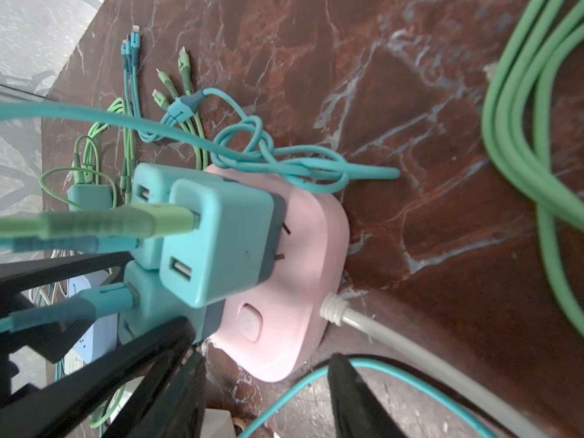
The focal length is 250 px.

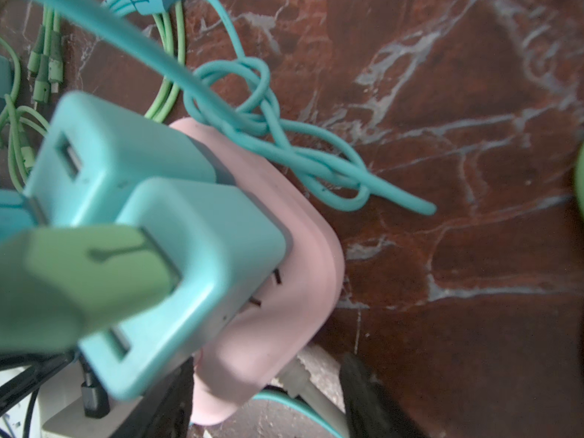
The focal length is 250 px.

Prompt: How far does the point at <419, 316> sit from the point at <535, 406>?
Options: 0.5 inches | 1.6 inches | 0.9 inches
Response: 1.6 inches

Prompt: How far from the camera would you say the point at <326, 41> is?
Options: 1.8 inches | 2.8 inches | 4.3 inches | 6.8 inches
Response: 4.3 inches

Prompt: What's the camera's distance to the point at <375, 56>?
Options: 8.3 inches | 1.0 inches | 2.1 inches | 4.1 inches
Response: 4.1 inches

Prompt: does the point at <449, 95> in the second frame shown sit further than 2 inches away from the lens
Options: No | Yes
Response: Yes

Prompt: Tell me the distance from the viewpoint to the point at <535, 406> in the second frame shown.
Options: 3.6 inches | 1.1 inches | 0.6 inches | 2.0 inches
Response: 3.6 inches

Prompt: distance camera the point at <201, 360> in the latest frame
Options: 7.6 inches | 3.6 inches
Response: 3.6 inches

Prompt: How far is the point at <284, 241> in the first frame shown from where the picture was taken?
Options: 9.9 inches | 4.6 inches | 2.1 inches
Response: 4.6 inches

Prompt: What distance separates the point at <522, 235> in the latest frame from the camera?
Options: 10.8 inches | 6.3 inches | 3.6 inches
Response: 3.6 inches

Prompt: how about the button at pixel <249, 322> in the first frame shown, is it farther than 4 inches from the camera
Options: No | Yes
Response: Yes

